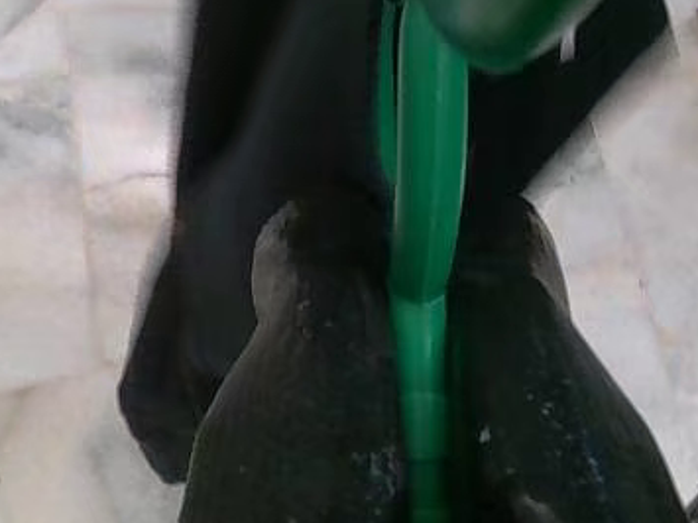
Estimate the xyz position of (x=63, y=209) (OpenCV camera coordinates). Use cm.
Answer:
(-31.3, -5.8, 86.4)

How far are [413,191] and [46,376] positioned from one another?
2.703 feet

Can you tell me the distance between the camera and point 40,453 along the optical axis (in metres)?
0.80

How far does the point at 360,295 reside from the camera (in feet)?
0.23

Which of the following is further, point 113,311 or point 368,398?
point 113,311

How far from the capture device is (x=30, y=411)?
2.653ft

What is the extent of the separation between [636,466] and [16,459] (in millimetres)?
836

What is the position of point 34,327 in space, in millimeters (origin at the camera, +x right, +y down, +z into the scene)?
(-329, 69, 830)

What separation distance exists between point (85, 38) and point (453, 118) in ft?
3.11

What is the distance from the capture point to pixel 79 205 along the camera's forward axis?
2.843 ft

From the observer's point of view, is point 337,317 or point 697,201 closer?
point 337,317

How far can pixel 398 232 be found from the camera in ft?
0.24

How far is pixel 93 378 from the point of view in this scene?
820mm

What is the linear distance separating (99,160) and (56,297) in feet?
0.53

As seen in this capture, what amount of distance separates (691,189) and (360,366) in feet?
3.09

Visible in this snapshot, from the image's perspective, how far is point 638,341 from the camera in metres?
0.86

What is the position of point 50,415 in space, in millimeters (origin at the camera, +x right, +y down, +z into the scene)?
(-302, 156, 809)

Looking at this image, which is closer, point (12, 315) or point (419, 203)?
point (419, 203)

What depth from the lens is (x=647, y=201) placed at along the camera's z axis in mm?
906

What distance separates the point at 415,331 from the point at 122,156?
86.3 centimetres

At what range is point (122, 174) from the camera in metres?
0.88
